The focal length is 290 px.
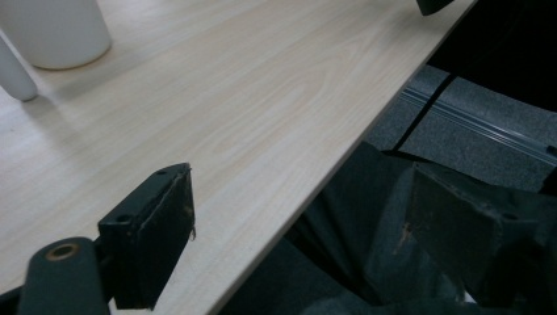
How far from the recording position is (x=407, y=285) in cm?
28.1

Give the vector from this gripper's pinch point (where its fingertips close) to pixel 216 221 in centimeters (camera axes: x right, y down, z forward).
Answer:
(-4.5, 2.8, 4.6)

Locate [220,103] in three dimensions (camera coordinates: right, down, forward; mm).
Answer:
(-45, -42, 221)

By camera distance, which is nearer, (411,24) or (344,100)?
(344,100)

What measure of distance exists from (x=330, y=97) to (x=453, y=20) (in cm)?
22.5

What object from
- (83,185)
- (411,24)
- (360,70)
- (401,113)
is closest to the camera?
(83,185)

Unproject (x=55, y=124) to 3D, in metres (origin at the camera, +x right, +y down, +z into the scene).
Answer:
(-0.156, -0.024, 0.198)

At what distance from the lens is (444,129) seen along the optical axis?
88.0 cm

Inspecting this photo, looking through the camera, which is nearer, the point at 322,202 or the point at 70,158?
the point at 70,158

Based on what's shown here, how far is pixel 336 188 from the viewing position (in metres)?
0.328

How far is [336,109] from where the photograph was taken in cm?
22.5

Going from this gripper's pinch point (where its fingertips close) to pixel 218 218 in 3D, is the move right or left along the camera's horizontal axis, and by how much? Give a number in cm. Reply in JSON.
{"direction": "left", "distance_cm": 4.3}

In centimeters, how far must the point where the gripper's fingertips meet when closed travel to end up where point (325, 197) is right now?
22.5

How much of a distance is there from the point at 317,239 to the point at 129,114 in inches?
9.45

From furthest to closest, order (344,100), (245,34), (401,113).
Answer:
(401,113)
(245,34)
(344,100)

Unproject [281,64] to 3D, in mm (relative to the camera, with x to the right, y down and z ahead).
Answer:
(3, -84, 258)

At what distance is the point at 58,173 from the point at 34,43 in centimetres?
11.5

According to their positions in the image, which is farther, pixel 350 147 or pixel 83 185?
pixel 350 147

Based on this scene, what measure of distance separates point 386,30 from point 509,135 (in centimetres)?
82.7

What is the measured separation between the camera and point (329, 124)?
0.213 meters

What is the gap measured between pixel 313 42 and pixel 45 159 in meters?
0.241

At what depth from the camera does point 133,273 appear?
0.065 meters

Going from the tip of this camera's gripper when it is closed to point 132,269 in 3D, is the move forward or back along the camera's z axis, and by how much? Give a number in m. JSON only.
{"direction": "back", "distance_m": 0.049}

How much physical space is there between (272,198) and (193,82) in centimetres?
12.7

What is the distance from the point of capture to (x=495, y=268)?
64mm

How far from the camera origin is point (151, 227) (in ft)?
0.231

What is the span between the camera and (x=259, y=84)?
0.782 feet
